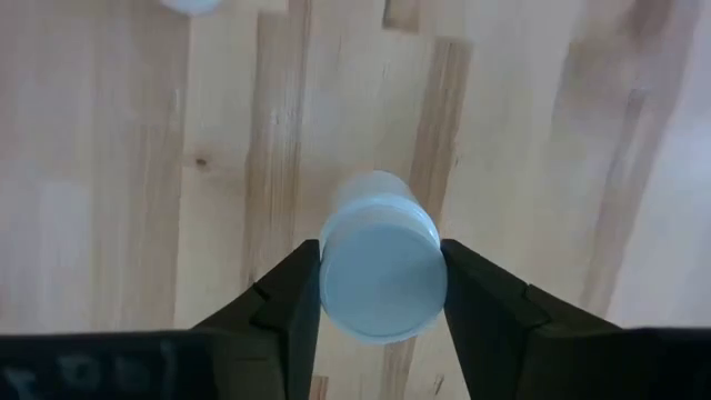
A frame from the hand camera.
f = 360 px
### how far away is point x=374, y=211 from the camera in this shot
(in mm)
103 millimeters

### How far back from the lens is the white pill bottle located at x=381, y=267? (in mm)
97 millimeters

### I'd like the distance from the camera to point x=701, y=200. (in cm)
18.3 centimeters

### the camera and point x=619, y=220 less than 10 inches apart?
yes

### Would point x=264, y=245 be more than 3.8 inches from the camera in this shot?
yes

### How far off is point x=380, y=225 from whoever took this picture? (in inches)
3.7 inches

